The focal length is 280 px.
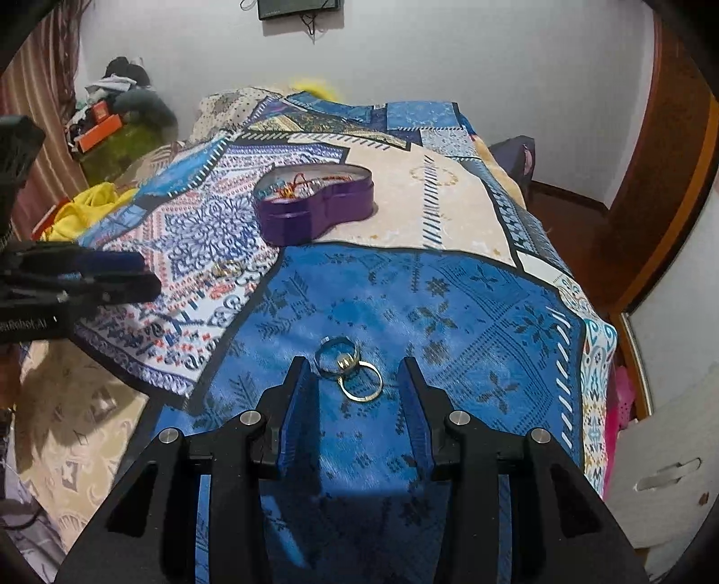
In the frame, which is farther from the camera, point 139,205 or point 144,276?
point 139,205

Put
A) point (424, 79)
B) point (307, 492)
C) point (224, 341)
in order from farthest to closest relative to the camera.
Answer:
point (424, 79) > point (224, 341) > point (307, 492)

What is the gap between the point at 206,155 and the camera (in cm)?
31.0

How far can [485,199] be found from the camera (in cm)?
24.1

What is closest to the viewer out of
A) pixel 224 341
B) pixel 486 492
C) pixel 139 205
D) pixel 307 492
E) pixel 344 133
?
pixel 486 492

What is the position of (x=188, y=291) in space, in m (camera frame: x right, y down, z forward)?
(-0.112, -0.004, 0.170)

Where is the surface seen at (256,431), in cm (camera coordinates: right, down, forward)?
(-2.7, 3.9, 7.1)

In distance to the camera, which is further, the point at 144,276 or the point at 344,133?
the point at 344,133

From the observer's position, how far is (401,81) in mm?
1064

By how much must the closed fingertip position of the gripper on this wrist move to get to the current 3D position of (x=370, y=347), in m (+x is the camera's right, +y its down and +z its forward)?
(0.008, -0.013, 0.002)

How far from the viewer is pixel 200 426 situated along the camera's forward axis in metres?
0.102

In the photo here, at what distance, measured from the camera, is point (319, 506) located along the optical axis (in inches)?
3.37

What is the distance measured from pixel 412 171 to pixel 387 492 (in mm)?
291

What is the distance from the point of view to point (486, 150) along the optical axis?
1.740 ft

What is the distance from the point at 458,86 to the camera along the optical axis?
1024 mm

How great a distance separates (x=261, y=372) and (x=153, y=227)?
0.200 metres

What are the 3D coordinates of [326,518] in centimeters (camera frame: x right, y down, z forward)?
(-1.0, 8.6, 8.3)

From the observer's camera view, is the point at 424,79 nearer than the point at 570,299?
No

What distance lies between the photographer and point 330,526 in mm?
81

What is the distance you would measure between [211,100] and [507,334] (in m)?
0.845

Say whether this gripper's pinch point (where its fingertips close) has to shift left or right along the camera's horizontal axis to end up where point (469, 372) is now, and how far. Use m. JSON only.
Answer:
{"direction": "right", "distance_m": 0.053}

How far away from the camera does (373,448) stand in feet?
0.325

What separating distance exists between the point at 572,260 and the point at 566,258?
35 millimetres

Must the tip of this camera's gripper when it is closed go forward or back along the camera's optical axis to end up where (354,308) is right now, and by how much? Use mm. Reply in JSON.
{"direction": "forward", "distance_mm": 19}

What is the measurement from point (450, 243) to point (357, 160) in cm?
18.6

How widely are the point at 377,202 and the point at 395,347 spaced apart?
152mm

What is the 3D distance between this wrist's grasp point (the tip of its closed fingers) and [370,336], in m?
0.020
